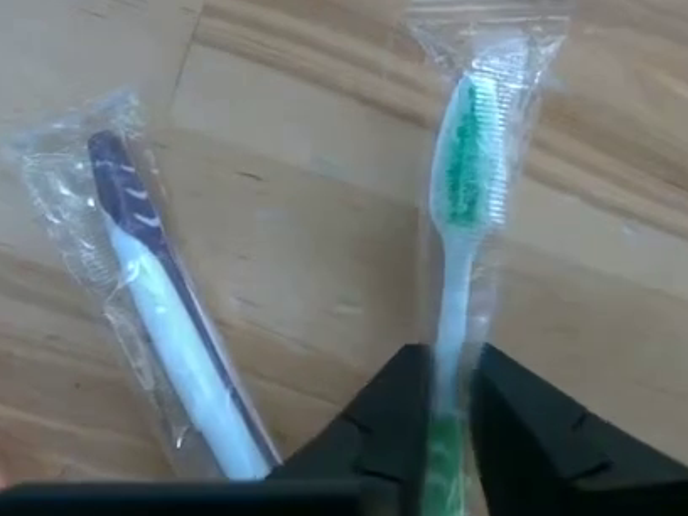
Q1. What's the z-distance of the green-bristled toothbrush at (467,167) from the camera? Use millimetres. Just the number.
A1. 104

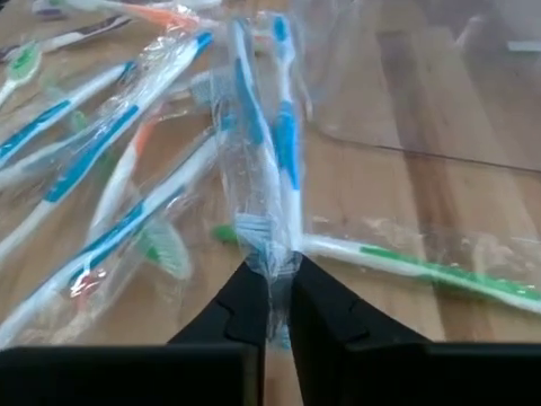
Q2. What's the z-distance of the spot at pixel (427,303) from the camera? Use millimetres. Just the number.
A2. 135

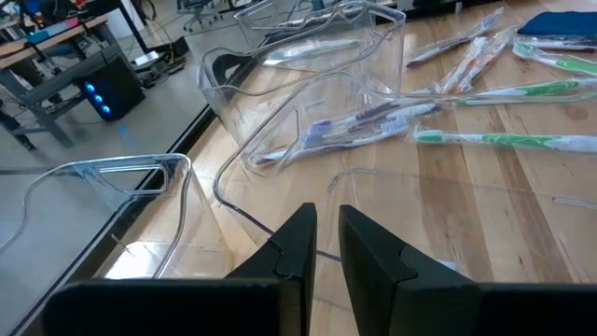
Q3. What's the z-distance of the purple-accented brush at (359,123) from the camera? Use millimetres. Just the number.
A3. 372

